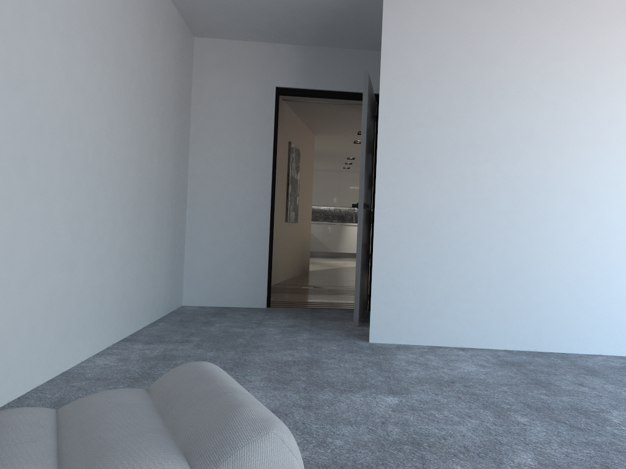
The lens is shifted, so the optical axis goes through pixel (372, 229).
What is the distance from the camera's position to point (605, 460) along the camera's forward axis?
1.84 meters

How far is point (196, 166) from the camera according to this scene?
500cm

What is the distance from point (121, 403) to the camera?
1.16 metres

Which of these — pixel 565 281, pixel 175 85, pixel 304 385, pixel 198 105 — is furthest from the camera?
pixel 198 105

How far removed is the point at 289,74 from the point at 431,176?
2165 millimetres

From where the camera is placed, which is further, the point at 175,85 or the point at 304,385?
the point at 175,85

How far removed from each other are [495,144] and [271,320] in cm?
225

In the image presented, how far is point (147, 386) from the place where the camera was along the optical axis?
8.09 ft

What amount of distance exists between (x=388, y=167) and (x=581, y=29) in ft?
5.22

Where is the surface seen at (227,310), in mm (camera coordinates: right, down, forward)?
(-1292, 728, 4807)

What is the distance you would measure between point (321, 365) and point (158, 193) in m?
2.02

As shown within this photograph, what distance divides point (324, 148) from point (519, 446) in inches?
388

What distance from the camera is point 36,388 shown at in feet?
7.78

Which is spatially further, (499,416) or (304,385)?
(304,385)

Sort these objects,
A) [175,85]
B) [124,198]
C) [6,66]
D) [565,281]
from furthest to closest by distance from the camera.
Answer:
1. [175,85]
2. [565,281]
3. [124,198]
4. [6,66]

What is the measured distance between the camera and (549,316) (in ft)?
11.8

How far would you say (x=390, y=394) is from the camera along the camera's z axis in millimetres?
2494

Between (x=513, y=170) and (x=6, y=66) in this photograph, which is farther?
(x=513, y=170)

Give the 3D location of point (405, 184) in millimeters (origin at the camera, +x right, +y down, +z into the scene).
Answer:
(224, -307, 3662)

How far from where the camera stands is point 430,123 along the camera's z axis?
365 cm

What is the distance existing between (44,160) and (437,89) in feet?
7.79

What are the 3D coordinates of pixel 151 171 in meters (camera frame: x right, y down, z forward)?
(-1.60, -0.41, 3.89)

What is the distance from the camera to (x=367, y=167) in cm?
454
